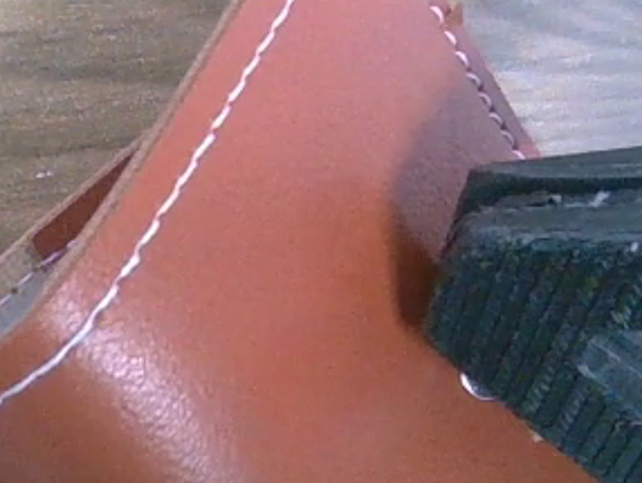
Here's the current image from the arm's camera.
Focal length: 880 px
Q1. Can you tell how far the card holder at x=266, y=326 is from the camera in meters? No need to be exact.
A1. 0.08 m.

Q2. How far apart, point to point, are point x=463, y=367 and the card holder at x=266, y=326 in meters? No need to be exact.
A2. 0.02 m.

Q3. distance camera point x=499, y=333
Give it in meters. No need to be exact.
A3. 0.09 m.

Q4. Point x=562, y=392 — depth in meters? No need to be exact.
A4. 0.09 m.

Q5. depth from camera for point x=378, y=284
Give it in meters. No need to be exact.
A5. 0.09 m.

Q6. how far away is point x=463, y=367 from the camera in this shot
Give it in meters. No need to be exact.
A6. 0.09 m.

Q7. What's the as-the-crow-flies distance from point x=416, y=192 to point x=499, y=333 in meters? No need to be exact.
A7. 0.02 m.

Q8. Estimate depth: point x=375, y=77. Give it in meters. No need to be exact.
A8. 0.09 m.

